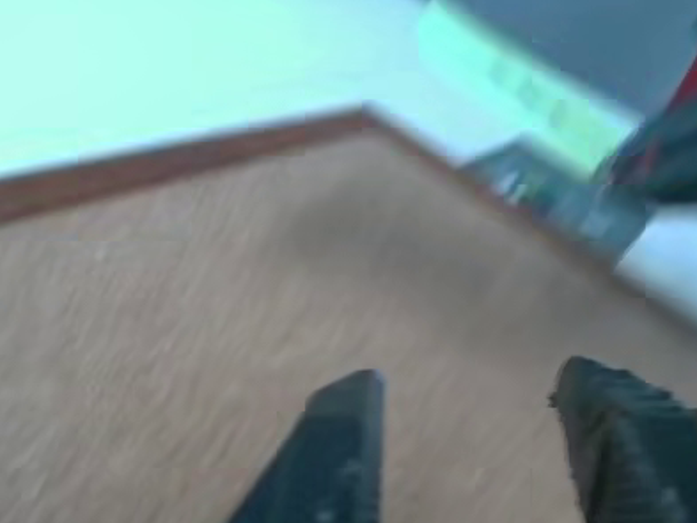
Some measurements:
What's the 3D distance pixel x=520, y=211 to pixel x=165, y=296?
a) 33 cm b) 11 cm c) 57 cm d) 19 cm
d
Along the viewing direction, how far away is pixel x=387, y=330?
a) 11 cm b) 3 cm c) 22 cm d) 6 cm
c
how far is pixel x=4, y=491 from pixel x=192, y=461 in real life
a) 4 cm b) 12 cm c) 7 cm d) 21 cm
a
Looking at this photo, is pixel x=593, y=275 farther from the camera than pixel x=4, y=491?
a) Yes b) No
a
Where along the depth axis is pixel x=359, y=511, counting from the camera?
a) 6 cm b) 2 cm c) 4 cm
a
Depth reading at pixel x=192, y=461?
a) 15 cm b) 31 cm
a
